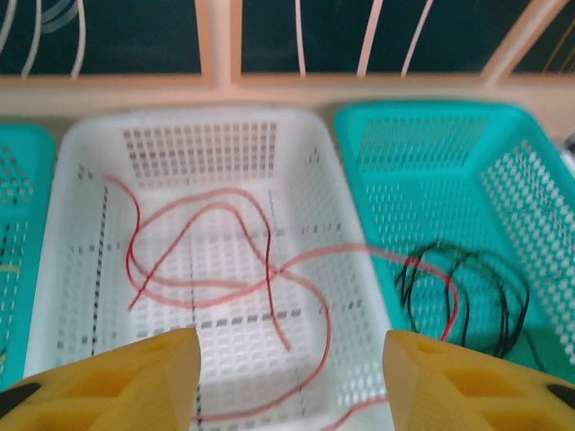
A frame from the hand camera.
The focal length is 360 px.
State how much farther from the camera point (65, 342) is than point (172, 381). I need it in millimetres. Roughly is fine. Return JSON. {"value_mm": 198}
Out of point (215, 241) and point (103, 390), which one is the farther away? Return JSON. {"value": "point (215, 241)"}
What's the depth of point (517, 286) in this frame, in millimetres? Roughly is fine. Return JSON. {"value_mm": 428}
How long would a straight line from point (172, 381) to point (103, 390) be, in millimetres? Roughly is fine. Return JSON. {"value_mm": 14}
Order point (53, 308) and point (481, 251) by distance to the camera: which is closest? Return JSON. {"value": "point (53, 308)"}
